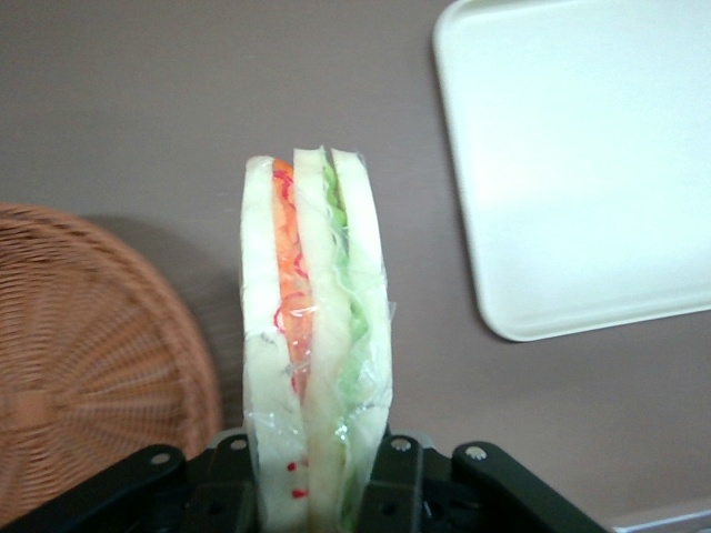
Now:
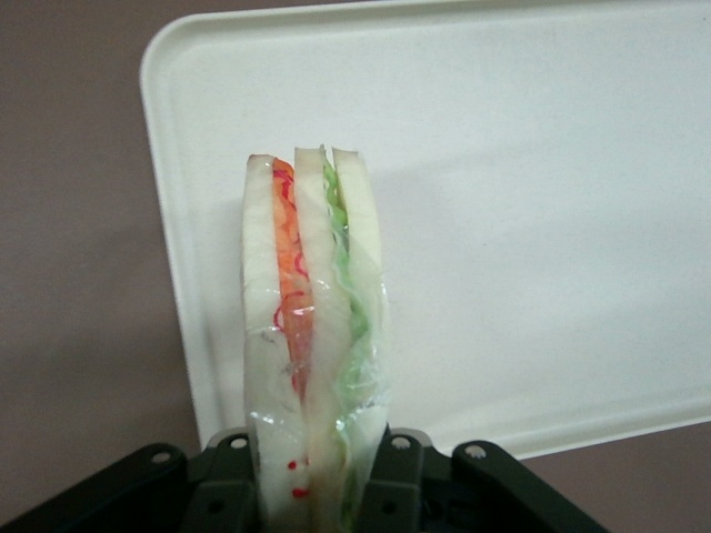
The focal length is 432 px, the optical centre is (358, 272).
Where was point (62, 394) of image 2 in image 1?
hidden
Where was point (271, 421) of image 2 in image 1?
moved
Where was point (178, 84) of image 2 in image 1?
[445, 42]
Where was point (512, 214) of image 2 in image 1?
[690, 122]
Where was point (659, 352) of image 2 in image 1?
out of view
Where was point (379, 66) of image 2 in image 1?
[583, 20]
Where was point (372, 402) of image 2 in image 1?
moved
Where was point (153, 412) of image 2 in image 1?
[430, 273]
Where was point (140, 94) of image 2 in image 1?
[419, 51]
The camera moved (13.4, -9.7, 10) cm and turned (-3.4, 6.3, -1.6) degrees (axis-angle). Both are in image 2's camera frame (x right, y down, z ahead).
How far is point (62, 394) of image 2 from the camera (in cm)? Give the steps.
Same point in image 1: hidden, so can't triangulate
Depth by eye ≈ 23.4 cm
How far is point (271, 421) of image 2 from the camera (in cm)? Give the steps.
Same point in image 1: it moved, so can't triangulate
Depth by eye ≈ 11.0 cm
